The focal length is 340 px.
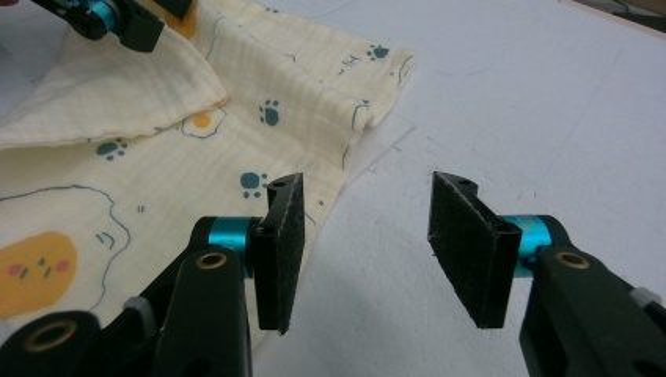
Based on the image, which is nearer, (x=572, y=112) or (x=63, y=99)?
(x=63, y=99)

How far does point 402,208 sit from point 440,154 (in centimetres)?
4.6

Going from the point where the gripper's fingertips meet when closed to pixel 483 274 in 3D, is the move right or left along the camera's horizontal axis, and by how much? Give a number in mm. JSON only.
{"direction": "right", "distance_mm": 25}

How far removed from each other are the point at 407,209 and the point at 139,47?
166mm

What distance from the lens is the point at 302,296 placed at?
14.2 cm

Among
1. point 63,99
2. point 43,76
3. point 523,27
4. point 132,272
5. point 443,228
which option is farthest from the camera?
point 523,27

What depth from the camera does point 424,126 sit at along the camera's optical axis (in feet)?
0.690

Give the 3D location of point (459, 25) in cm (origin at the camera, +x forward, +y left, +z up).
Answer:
(29.1, -10.9, 13.9)

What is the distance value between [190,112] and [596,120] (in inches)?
10.26

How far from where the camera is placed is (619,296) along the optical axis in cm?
5.7

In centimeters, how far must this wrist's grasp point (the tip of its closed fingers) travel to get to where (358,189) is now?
6.5

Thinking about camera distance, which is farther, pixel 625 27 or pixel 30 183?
pixel 625 27

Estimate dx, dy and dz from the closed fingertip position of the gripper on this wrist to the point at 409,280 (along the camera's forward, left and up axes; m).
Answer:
(0.037, -0.025, -0.034)

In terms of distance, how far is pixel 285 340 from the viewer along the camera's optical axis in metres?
0.131

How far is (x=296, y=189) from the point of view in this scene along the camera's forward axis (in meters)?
0.098

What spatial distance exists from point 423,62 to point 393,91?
4.6 centimetres

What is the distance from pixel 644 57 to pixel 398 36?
205 mm

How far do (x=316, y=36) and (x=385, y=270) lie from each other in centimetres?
19.5

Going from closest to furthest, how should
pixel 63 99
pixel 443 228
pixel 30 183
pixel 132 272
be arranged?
1. pixel 443 228
2. pixel 132 272
3. pixel 30 183
4. pixel 63 99

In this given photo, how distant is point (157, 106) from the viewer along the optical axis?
0.201m

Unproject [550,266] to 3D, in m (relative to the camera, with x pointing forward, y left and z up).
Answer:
(0.065, -0.042, -0.015)

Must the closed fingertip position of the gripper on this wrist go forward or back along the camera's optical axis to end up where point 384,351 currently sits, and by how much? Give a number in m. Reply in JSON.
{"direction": "forward", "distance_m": 0.019}

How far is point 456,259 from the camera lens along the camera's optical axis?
9.0cm

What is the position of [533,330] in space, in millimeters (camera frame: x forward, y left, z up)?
(70, -41, -29)

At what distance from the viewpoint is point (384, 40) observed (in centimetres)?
26.9

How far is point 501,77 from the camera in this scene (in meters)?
0.248
